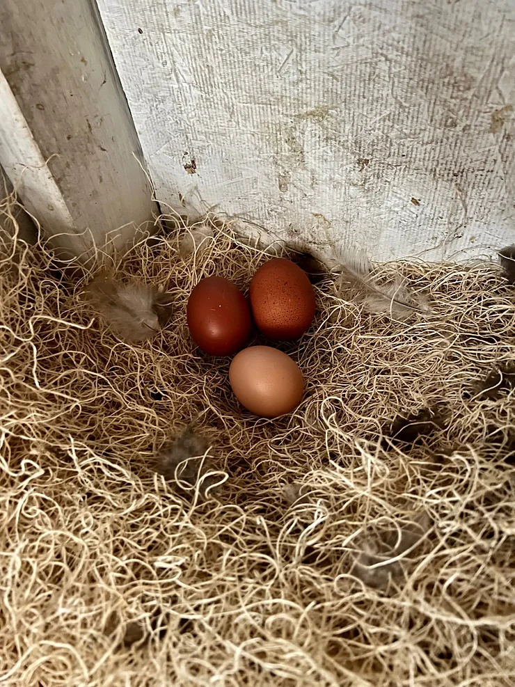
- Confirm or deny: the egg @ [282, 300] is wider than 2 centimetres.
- Yep
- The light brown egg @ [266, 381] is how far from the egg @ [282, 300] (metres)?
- Approximately 0.060 metres
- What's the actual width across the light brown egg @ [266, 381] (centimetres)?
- Approximately 4.4 centimetres
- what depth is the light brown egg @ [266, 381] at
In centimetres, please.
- Approximately 51.2 centimetres
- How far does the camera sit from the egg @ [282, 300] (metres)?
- Approximately 0.535 metres
